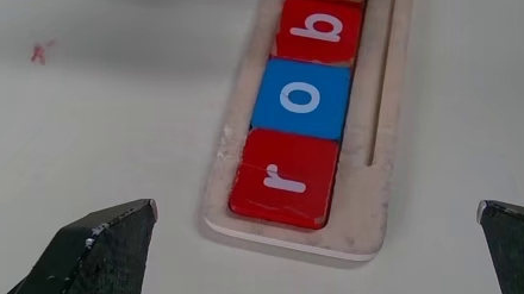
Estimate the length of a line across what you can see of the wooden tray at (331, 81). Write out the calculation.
Physical size ≈ 5.9 cm
Endpoints: (242, 65), (400, 95)
Apparent size = √((400 − 242)² + (95 − 65)²) = 161 px
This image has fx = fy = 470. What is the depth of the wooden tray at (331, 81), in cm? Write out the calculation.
Depth = focal length × physical size / apparent size = 470 × 5.9 / 161 = 17.2 cm
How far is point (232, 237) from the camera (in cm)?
15.1
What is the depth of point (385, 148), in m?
0.160
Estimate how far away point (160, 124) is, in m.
0.167
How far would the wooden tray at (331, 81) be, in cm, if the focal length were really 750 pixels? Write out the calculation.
Depth = focal length × physical size / apparent size = 750 × 5.9 / 161 = 27.5 cm
